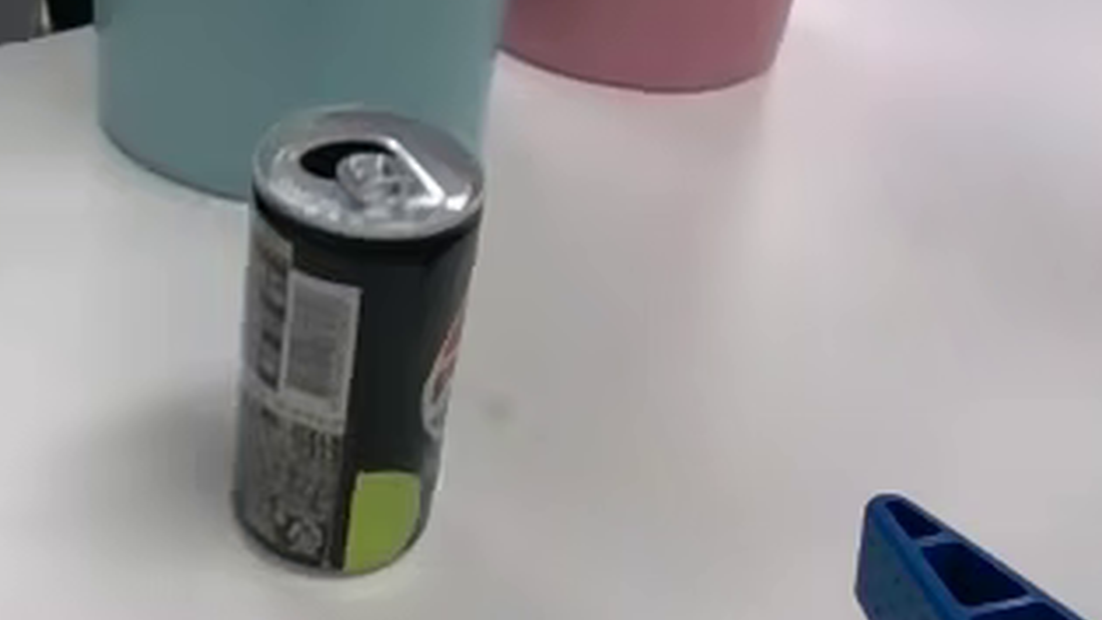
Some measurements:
**Question:** What size is the can along its longest edge?
**Answer:** It measures roughly 4.5 inches.

**Question:** Give the depth of the can relative to the camera.
**Answer:** I'd say 11.8 inches.

**Question:** Quick one: is the can under 0.77 inches wide? (yes/no)
**Answer:** No.

